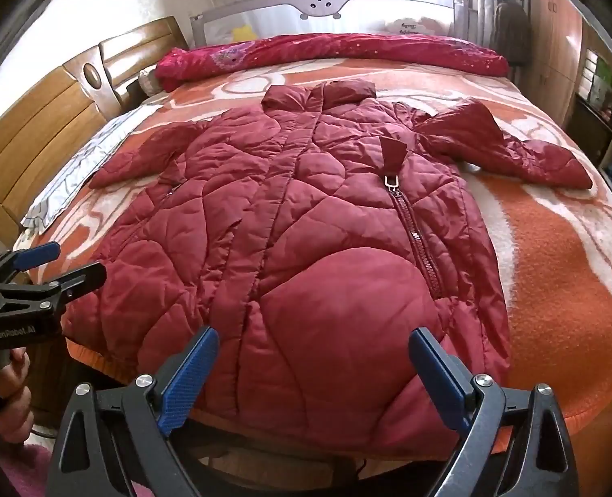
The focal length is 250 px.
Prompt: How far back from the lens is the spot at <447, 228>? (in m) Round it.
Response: It's roughly 0.21 m from the lens.

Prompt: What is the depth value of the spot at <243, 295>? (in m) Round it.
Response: Estimated at 0.20 m.

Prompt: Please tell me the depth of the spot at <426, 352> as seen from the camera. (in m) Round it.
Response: It's 0.09 m away.

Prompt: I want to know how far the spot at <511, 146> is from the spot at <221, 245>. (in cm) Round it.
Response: approx 50 cm

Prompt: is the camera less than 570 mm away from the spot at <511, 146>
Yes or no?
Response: Yes.

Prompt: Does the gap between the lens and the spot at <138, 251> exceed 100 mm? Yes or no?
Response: Yes.

